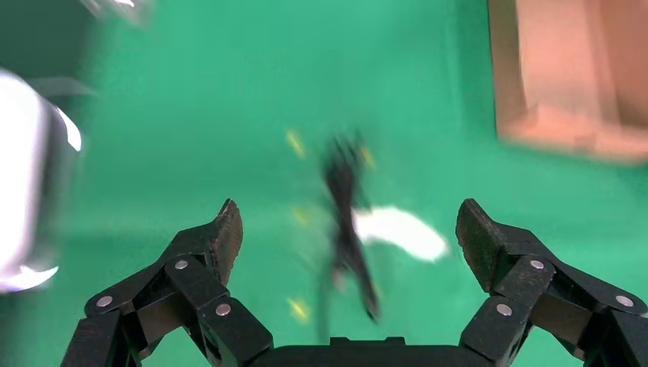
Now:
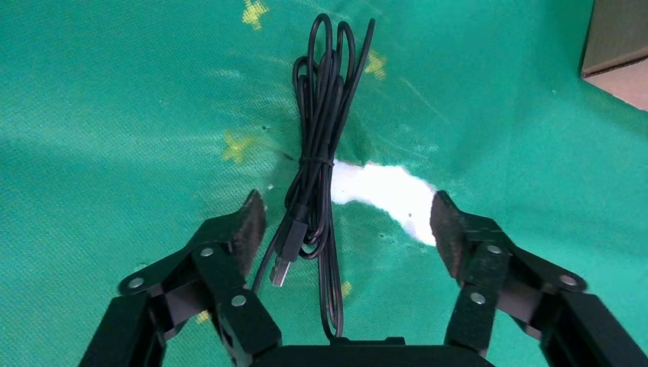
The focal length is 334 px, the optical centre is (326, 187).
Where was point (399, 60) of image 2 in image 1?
[383, 147]
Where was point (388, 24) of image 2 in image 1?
[372, 129]
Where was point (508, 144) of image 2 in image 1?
[463, 180]
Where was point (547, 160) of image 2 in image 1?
[493, 184]
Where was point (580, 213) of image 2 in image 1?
[527, 214]
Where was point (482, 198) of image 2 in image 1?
[455, 216]
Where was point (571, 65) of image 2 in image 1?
[492, 123]
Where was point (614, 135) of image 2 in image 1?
[536, 159]
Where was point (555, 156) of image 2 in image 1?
[497, 181]
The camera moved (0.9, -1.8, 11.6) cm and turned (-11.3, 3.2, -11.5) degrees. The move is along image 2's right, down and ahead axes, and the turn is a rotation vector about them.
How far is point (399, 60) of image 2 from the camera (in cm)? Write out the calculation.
In image 1: (383, 147)
Lens distortion: small
Corrected for the turn = (383, 147) rotated by (11.3, -3.2, 11.5) degrees = (380, 90)
Parallax in y = 90 - 60 = 30 px
Pixels from centre = 90 - 187 = -97 px
Depth = (focal length * move down - pixels from centre * move ahead) / parallax = (334 * (-1.8) - (-97) * 11.6) / 30 = (-601.2 - (-1125.2)) / 30 = 524 / 30 = 17.5 cm
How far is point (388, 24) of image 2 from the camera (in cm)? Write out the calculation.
In image 1: (372, 129)
Lens distortion: small
Corrected for the turn = (372, 129) rotated by (11.3, -3.2, 11.5) degrees = (373, 68)
Parallax in y = 68 - 24 = 44 px
Pixels from centre = 68 - 187 = -119 px
Depth = (focal length * move down - pixels from centre * move ahead) / parallax = (334 * (-1.8) - (-119) * 11.6) / 44 = (-601.2 - (-1380.4)) / 44 = 779.2 / 44 = 17.7 cm
